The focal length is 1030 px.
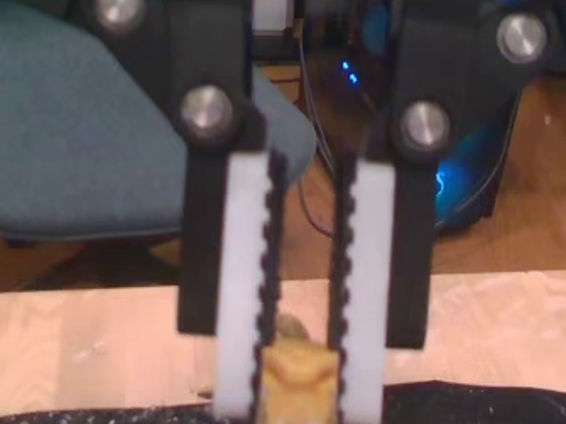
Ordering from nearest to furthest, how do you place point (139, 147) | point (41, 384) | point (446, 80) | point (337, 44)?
point (446, 80)
point (41, 384)
point (139, 147)
point (337, 44)

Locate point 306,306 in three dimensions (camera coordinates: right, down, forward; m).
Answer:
(0.016, 0.066, 0.713)

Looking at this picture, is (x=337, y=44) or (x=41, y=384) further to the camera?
(x=337, y=44)

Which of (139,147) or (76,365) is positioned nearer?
(76,365)

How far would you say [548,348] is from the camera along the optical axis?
0.688 metres

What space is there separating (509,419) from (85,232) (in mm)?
724

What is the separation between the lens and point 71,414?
0.519m

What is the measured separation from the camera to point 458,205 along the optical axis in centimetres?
178.5

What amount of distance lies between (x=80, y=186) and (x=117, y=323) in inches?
20.59

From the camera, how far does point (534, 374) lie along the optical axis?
2.195 feet

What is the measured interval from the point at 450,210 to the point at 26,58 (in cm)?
77.6

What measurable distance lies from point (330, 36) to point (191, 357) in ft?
4.360

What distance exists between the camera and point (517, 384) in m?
0.661

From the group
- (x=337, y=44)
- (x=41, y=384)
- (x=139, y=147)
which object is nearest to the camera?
(x=41, y=384)

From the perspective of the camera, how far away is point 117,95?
1325mm

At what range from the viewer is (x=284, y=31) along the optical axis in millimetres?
2191

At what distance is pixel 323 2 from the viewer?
75.57 inches

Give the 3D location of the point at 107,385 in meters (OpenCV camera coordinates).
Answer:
(-0.108, 0.107, 0.639)

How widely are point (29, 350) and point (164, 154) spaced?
599 millimetres

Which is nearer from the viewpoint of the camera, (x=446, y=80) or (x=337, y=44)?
(x=446, y=80)

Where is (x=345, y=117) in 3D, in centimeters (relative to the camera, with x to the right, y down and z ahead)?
(11.4, -17.3, 188.4)

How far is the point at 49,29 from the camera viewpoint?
1.438m

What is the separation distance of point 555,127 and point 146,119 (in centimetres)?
110.9
